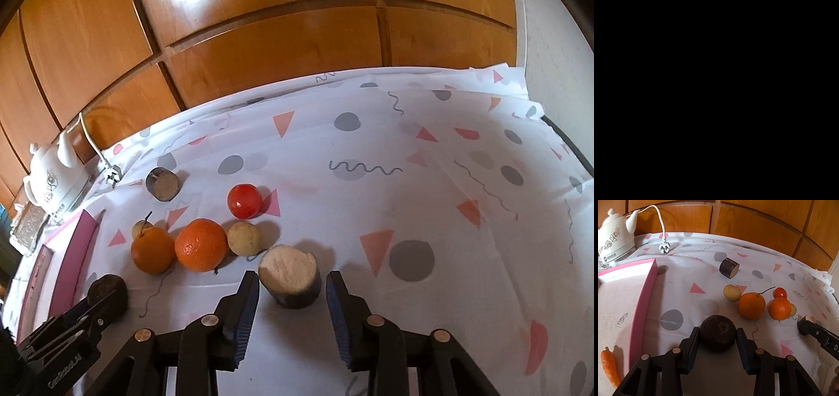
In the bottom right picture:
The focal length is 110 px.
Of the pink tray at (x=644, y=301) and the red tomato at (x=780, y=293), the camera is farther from the red tomato.
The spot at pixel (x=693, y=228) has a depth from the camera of 12.6 inches.
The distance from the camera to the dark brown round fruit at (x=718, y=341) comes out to 3.9 inches.
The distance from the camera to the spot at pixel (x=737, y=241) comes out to 13.4 inches.
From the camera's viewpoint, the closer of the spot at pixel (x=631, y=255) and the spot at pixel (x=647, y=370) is the spot at pixel (x=647, y=370).
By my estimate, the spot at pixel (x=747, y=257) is 9.7 inches from the camera.
